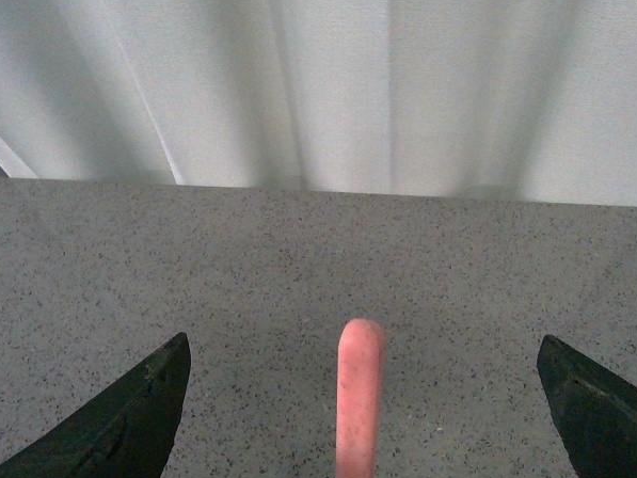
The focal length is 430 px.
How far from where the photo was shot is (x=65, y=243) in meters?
0.394

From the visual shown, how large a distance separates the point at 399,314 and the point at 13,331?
0.301 m

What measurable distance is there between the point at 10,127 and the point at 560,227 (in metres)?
0.521

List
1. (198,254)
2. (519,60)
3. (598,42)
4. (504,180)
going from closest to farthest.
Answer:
(598,42) → (519,60) → (198,254) → (504,180)

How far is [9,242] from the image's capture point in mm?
403

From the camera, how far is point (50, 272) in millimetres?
371

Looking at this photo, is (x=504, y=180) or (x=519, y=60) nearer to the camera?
(x=519, y=60)

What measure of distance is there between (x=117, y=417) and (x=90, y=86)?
43.2 cm

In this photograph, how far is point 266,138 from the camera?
0.410m

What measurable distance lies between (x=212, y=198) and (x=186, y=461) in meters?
0.242

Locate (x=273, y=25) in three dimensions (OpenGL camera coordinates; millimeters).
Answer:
(-35, 168, -336)

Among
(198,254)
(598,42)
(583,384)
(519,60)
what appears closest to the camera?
(583,384)

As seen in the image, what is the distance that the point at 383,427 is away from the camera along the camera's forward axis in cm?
25.3

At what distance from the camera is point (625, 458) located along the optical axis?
7.3 centimetres

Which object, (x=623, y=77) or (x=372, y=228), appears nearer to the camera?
(x=623, y=77)

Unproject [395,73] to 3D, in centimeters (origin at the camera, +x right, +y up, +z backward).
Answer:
(5.6, 12.1, -31.0)

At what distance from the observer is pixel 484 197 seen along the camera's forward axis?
0.411 metres

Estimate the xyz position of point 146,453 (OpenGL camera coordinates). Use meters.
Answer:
(-0.032, -0.041, -0.079)

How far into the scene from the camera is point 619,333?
28.1 cm

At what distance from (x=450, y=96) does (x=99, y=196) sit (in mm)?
353

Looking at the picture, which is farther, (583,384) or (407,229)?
(407,229)

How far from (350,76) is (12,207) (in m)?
0.375

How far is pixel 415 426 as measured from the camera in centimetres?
25.1
